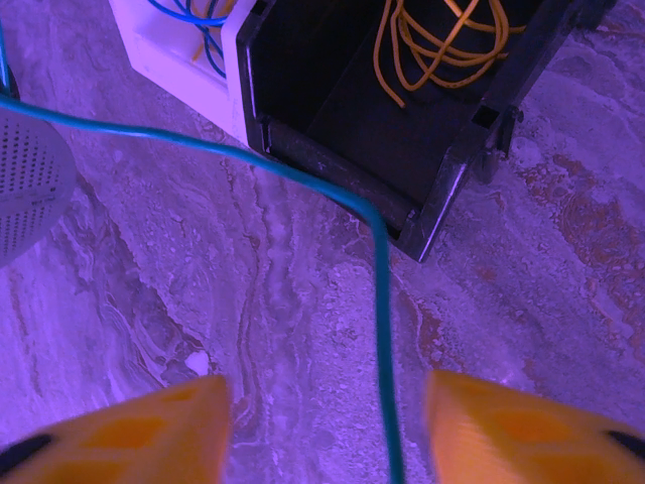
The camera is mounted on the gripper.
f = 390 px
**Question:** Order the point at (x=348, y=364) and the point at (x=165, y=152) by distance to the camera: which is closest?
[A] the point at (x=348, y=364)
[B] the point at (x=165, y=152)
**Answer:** [A] the point at (x=348, y=364)

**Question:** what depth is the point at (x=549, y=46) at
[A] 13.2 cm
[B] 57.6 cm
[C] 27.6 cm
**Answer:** [A] 13.2 cm

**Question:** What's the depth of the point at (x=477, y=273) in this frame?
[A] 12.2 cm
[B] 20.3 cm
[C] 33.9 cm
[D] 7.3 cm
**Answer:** [B] 20.3 cm

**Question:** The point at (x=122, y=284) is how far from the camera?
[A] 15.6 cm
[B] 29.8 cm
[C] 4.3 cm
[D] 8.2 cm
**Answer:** [B] 29.8 cm

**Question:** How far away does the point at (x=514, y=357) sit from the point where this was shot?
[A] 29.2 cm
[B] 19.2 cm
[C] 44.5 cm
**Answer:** [B] 19.2 cm

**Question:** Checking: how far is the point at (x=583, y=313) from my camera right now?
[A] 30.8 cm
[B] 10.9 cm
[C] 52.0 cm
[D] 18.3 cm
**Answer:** [D] 18.3 cm

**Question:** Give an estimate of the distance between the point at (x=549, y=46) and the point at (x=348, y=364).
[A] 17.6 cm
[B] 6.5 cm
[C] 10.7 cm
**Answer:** [A] 17.6 cm

